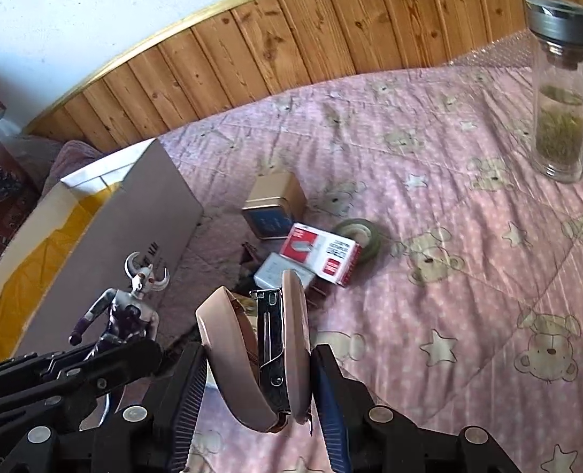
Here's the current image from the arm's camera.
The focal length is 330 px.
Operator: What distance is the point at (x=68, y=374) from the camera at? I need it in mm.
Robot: That's 105 mm.
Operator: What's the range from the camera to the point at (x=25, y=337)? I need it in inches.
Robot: 6.9 in from the camera.
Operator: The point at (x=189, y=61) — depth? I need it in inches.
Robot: I'd say 23.6 in.
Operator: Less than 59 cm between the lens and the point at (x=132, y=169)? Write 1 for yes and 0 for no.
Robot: 1
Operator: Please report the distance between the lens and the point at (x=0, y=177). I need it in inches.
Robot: Close to 27.7 in.
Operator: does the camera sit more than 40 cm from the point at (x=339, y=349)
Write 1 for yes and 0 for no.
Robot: 0
